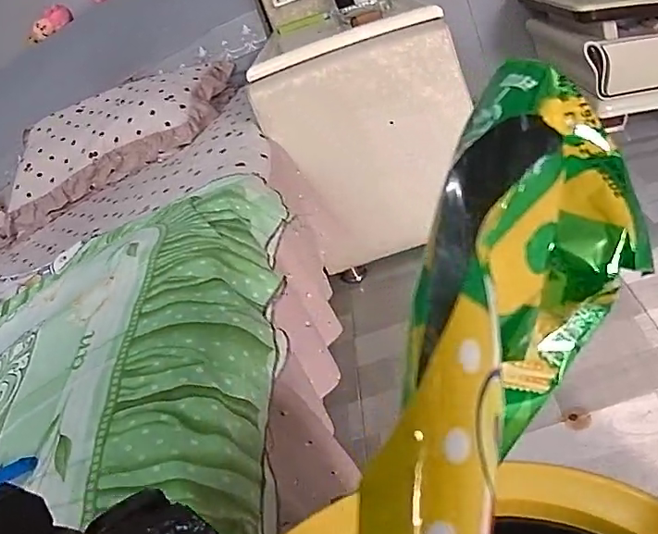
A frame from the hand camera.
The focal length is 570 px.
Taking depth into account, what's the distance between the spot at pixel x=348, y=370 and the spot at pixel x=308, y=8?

Roughly 136.8 centimeters.

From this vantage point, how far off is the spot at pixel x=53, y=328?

Roughly 71.9 centimeters.

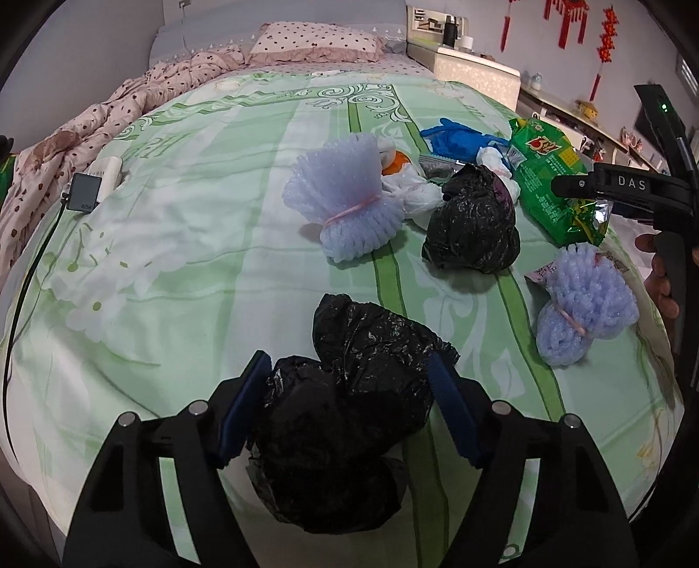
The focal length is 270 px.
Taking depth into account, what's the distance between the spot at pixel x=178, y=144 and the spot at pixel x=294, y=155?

Roughly 23.8 centimeters.

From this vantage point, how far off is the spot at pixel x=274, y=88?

Roughly 50.1 centimeters.

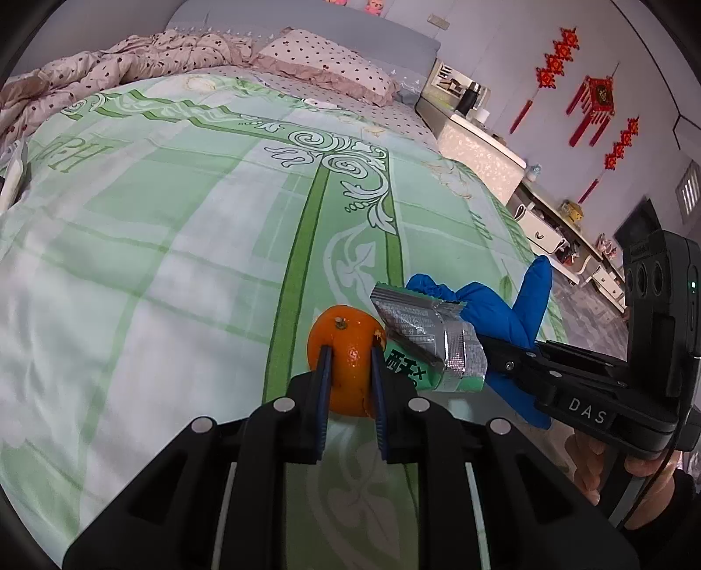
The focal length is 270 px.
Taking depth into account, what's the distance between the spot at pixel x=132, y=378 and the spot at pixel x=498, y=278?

Roughly 34.2 centimeters.

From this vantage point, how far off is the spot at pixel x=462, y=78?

Roughly 138.6 centimeters.

